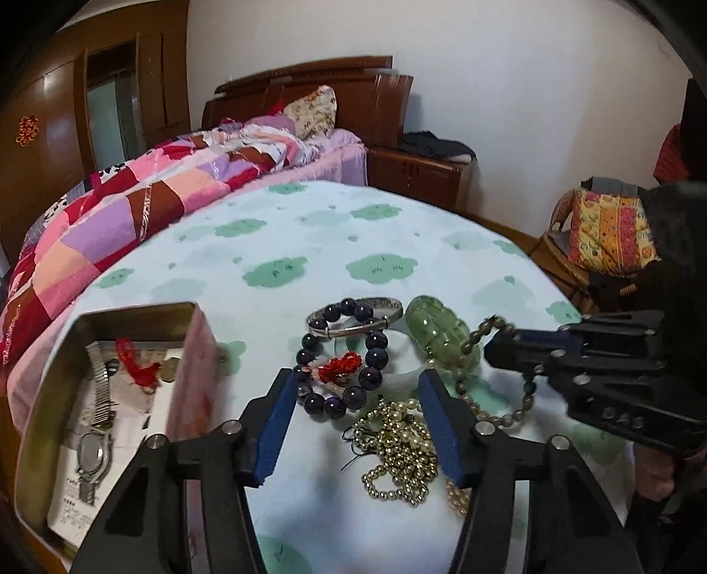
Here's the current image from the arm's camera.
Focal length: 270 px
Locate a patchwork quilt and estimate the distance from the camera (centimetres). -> (x=146, y=208), 60.1 centimeters
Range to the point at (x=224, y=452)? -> 6.2 centimeters.
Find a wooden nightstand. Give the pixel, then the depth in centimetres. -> (x=420, y=177), 126.0 centimeters
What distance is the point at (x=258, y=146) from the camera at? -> 102.0 centimeters.
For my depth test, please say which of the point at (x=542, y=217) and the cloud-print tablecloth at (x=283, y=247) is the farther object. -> The point at (x=542, y=217).
